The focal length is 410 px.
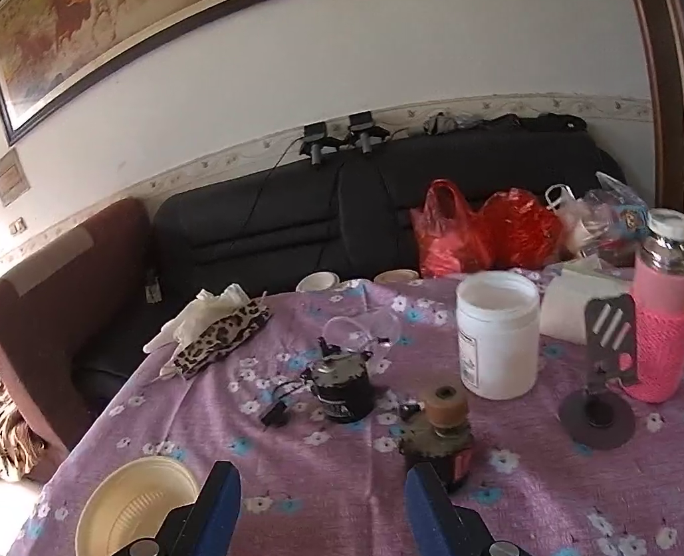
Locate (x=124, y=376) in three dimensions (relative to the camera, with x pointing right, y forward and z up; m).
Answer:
(-0.726, 1.195, -0.300)

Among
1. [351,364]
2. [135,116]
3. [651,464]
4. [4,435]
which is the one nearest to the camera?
[651,464]

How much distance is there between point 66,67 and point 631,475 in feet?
7.83

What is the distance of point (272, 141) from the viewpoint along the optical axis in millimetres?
1632

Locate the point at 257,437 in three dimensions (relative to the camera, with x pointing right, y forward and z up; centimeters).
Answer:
(-9.1, 40.9, -17.0)

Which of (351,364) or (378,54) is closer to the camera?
(351,364)

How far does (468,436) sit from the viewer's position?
29.3 centimetres

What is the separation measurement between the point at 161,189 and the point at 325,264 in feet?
3.07

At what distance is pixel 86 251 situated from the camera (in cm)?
138.4

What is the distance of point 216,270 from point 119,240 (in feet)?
1.60

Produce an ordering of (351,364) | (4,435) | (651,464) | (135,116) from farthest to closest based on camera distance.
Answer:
1. (135,116)
2. (4,435)
3. (351,364)
4. (651,464)

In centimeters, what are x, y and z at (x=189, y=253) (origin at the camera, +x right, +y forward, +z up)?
(-61.6, 158.6, 11.6)

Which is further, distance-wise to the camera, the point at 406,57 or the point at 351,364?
the point at 406,57

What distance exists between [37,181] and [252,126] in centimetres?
135.5

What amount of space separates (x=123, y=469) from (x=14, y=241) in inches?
101.99

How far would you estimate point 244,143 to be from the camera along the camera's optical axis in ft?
5.41

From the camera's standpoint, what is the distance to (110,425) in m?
0.47

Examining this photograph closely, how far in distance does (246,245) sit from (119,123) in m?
0.94

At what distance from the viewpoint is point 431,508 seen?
0.08 m

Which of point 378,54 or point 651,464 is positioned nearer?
point 651,464

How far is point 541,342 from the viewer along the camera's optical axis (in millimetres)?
447

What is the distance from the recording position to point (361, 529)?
281 millimetres

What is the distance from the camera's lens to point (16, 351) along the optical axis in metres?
1.01
